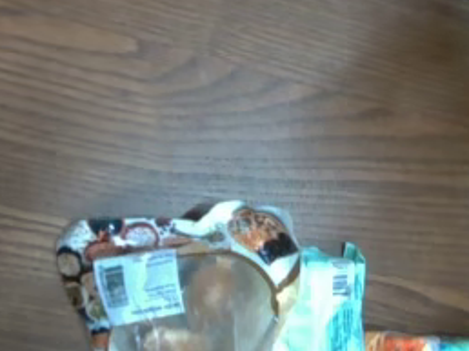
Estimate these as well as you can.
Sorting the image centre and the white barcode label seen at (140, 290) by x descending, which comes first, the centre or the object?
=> The centre.
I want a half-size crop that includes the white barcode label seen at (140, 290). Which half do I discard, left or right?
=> Right.
